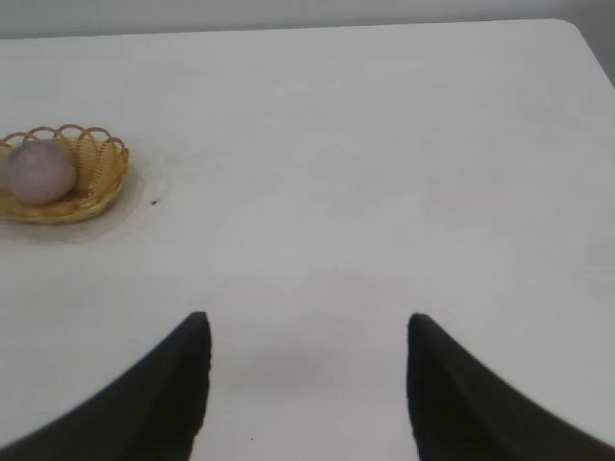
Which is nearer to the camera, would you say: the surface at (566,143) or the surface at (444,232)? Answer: The surface at (444,232).
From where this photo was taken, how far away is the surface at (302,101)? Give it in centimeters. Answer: Approximately 55.1 centimetres.
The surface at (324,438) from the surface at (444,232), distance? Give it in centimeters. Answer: Approximately 19.2 centimetres.
